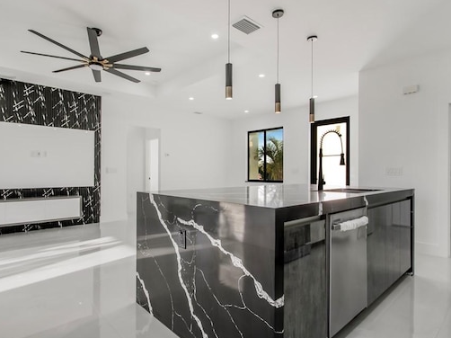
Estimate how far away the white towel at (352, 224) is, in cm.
181.5
